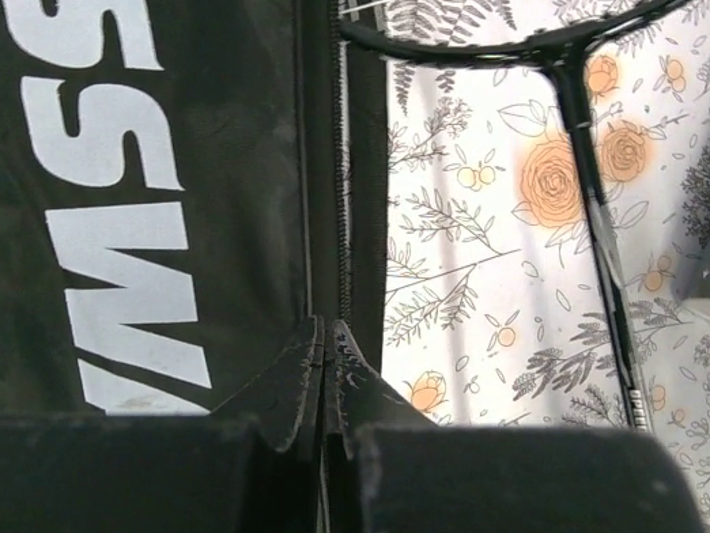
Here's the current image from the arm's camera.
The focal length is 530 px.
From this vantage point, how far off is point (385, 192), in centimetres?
around 22.8cm
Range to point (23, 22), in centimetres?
around 18.4cm
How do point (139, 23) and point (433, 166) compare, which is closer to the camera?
point (139, 23)
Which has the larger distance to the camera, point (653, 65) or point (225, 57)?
point (653, 65)
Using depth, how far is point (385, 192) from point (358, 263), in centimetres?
around 3.2cm
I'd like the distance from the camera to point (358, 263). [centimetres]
around 22.7cm
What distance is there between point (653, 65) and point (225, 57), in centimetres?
around 20.9cm
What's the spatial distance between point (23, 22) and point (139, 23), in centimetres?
around 4.0cm
